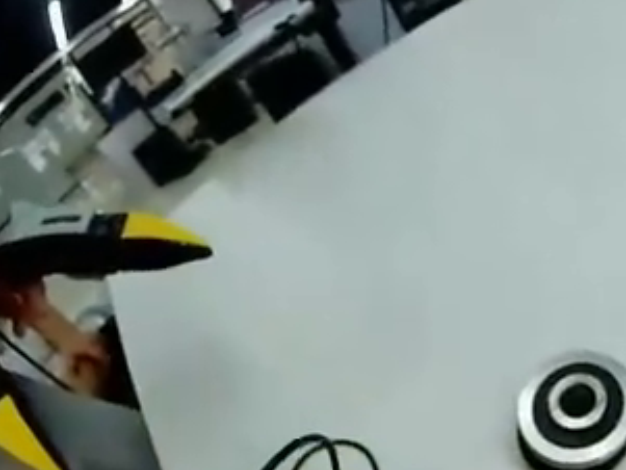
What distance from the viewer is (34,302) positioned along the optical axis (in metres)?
0.225

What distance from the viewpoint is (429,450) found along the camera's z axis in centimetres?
14.8

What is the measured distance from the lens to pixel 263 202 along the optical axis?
397mm

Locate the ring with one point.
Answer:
(315,462)

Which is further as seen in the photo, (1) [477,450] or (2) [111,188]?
(2) [111,188]

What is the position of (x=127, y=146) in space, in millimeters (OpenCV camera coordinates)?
(-1599, -780, 3523)

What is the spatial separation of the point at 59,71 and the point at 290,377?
5.682m

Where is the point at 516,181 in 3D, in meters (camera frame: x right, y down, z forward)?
(0.120, -0.033, 0.240)

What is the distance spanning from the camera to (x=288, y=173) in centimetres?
42.0

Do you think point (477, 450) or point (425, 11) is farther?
point (425, 11)

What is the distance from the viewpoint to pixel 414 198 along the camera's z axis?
0.280 metres

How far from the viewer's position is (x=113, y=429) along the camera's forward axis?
0.794 feet

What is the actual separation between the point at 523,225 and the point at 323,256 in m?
0.127

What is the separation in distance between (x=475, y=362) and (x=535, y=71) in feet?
0.962

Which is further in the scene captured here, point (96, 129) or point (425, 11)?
point (96, 129)

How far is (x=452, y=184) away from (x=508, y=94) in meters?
0.125

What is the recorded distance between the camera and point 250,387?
0.736 ft

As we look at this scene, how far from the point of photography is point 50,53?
4433mm
